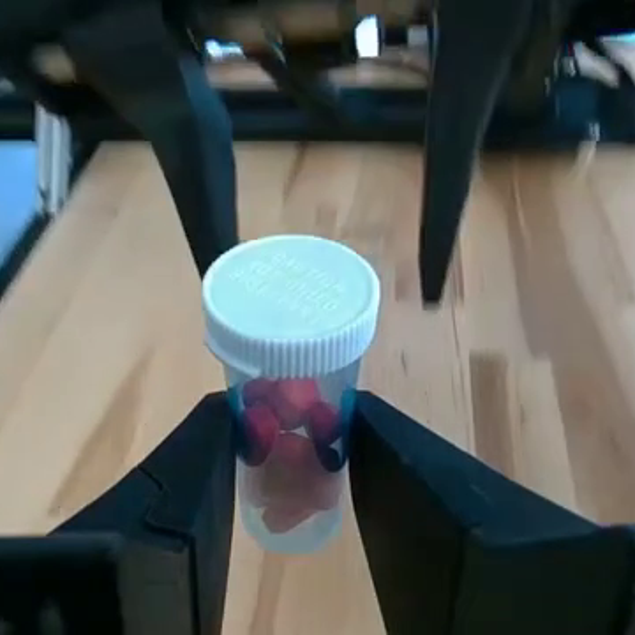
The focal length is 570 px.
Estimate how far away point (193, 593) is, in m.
0.062
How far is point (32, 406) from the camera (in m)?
0.341
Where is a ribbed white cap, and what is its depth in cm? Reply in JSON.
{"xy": [290, 288], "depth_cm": 8.7}
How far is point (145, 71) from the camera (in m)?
0.136
